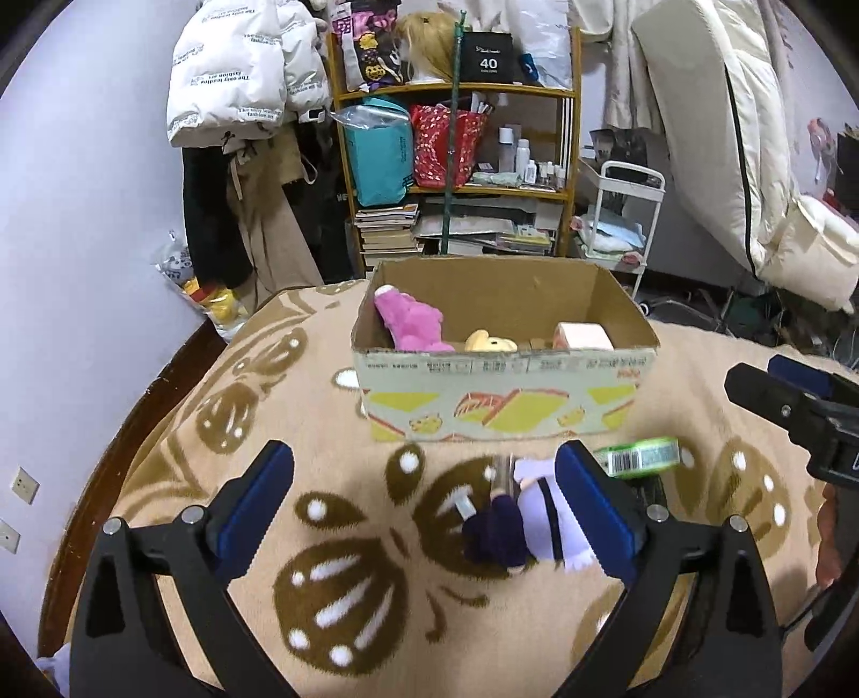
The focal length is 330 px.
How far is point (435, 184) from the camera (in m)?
0.878
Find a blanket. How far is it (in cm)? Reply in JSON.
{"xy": [359, 595], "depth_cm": 19.5}
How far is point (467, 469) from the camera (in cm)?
27.2
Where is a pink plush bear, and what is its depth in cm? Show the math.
Location: (413, 323)
Edges: (390, 331), (437, 309)
Apparent span = sqrt((437 - 390)**2 + (331 - 309)**2) = 52 px
Real span ~ 4.8 cm
Depth = focal length * real span / apparent span = 330 * 4.8 / 52 = 30.5 cm
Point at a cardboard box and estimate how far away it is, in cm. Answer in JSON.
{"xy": [535, 391], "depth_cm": 24.1}
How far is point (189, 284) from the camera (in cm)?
84.1
